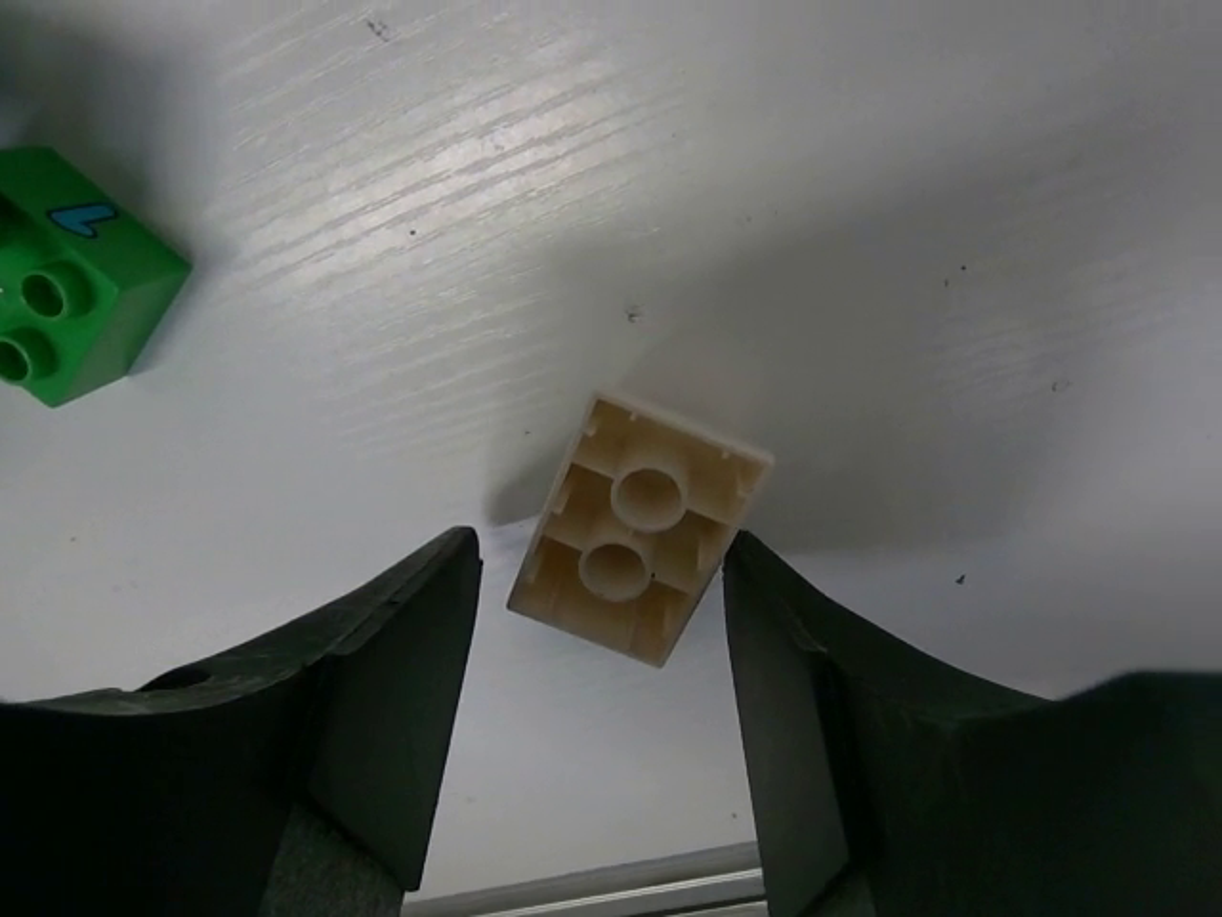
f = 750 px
<question>If the photo were flipped vertically, which side would the dark green brick at x=86, y=285 be on, left or right?</question>
<answer>left</answer>
<question>When passing the beige lego at x=652, y=495 over to the dark green brick at x=86, y=285, does the object travel rightward in the photo?</question>
<answer>no</answer>
